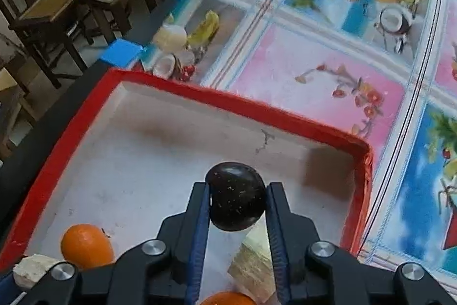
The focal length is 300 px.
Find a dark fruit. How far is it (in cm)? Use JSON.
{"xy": [237, 191], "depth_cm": 10.9}
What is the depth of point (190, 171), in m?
0.190
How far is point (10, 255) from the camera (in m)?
0.147
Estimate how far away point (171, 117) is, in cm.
21.2
